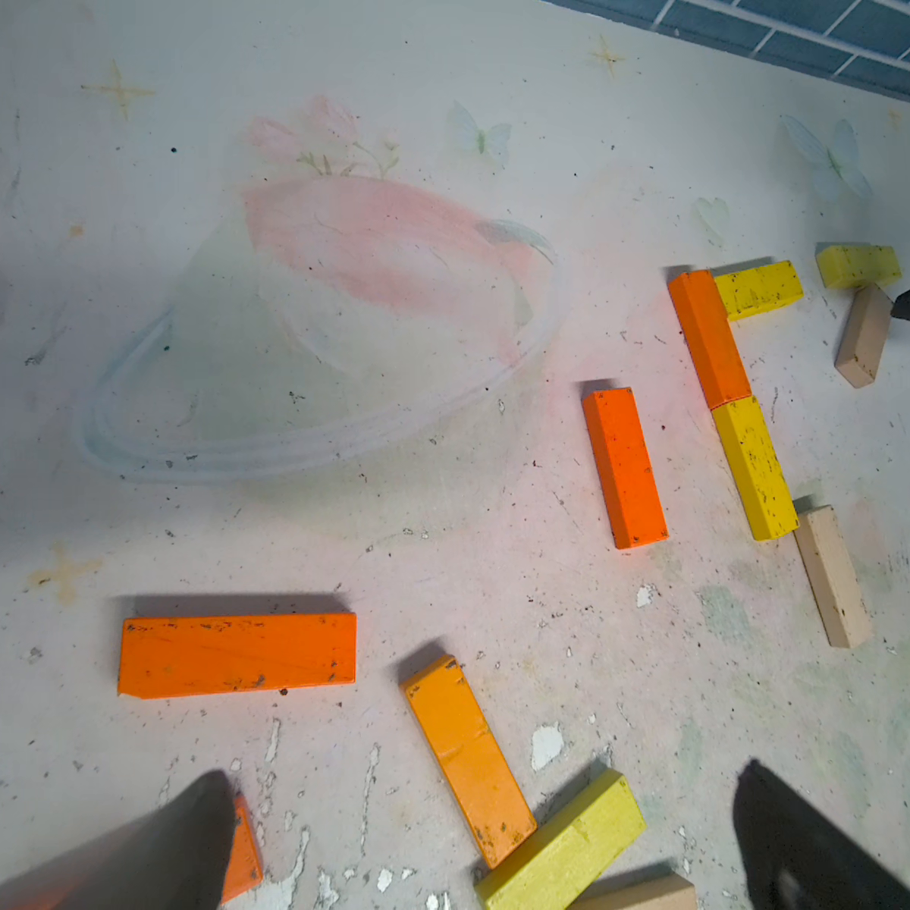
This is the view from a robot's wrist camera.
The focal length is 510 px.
Lengthwise, the orange-yellow bar comes in at around 9 centimetres.
In reality, the orange-yellow bar is 3 centimetres wide.
